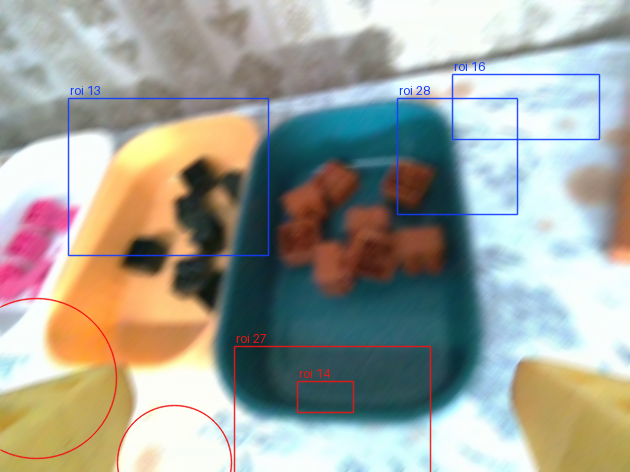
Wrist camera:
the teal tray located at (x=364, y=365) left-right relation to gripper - right
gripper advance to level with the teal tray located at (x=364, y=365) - 5.6 inches
